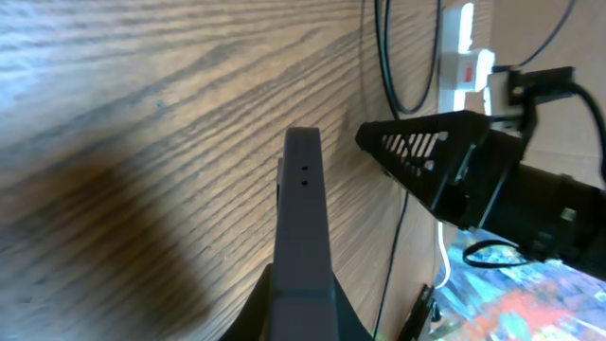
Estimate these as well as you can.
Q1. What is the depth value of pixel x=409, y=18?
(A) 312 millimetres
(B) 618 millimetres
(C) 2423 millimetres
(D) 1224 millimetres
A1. A

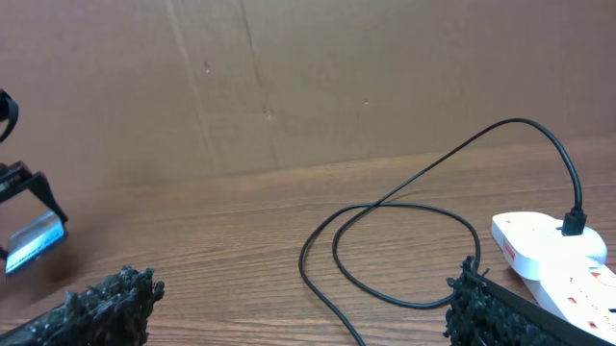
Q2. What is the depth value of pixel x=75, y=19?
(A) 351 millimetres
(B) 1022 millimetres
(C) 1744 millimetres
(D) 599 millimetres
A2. D

